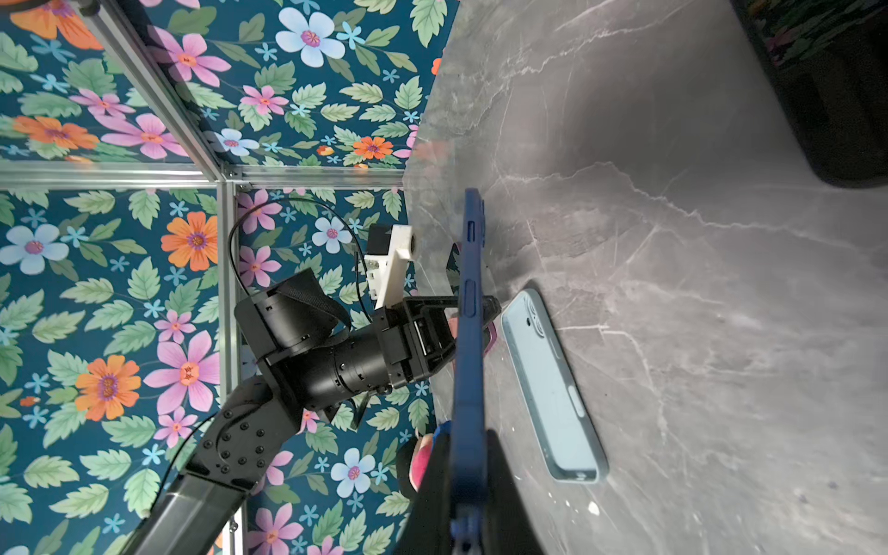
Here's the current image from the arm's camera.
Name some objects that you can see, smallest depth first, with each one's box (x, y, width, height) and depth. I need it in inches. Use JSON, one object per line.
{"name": "light blue phone case", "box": [502, 289, 107, 194], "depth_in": 10.2}
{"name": "pink object", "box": [148, 26, 83, 61], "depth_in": 17.1}
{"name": "pink object", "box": [70, 88, 66, 30], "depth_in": 18.7}
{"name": "pink object", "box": [241, 85, 48, 30], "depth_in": 20.7}
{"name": "pink object", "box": [96, 113, 91, 47], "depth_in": 21.5}
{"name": "pink object", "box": [154, 407, 43, 42], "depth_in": 23.1}
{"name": "pink object", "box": [144, 331, 76, 83], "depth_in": 24.0}
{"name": "pink object", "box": [154, 310, 42, 34], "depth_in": 24.2}
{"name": "pink object", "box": [239, 246, 42, 41], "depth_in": 27.1}
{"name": "pink object", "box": [238, 189, 44, 45], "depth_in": 28.1}

